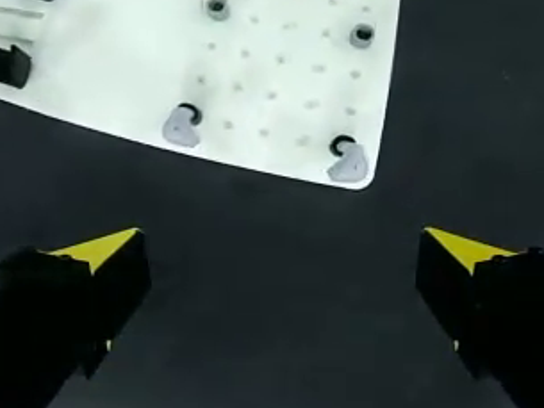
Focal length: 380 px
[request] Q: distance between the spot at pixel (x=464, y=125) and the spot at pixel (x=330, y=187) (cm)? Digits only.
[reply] 9
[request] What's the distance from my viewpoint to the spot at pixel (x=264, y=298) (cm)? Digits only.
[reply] 20
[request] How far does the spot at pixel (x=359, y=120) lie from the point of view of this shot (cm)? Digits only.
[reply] 19
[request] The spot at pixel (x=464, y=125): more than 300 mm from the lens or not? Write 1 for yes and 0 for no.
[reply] 0
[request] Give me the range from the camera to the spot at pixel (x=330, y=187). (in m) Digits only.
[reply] 0.20
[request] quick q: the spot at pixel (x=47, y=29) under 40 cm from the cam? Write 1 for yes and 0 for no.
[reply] 1
